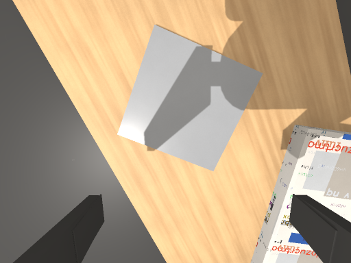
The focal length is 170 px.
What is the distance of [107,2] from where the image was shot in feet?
0.418

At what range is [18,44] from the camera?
0.137 meters

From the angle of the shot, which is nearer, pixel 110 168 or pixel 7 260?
pixel 110 168

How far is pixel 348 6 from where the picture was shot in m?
0.129

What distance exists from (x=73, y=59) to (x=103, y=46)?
27mm

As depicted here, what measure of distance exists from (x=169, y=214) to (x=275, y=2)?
0.200 m

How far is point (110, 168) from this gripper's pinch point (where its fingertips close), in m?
0.098

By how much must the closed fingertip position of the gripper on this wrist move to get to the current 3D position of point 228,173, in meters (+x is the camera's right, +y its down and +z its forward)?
(0.038, -0.005, 0.061)

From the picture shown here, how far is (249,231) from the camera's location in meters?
0.175

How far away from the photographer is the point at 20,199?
0.562 feet

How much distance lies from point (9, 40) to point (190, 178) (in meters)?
0.189

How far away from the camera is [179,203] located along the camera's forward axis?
0.551ft

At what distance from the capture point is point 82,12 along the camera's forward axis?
129 millimetres

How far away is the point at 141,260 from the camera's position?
0.189 m

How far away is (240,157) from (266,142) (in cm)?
2.7

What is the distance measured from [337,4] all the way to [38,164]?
0.284 m

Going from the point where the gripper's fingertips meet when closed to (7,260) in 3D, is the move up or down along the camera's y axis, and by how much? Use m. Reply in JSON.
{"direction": "down", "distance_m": 0.099}

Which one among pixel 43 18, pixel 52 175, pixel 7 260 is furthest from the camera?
pixel 7 260

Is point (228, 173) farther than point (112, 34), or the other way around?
point (228, 173)

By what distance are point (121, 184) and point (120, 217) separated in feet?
0.133

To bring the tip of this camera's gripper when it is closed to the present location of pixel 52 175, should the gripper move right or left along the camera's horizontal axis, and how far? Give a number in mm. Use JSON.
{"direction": "left", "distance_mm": 130}

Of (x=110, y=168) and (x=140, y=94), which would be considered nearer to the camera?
(x=140, y=94)

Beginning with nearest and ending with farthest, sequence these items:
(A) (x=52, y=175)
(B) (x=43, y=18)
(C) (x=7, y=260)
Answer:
(B) (x=43, y=18)
(A) (x=52, y=175)
(C) (x=7, y=260)

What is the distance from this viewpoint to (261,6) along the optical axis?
0.417ft

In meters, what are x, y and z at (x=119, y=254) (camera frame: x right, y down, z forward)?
(-0.061, 0.134, 0.187)

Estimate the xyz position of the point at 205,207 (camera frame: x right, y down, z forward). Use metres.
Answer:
(0.029, 0.075, 0.169)

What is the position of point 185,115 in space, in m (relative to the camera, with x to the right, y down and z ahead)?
(0.008, -0.014, 0.144)
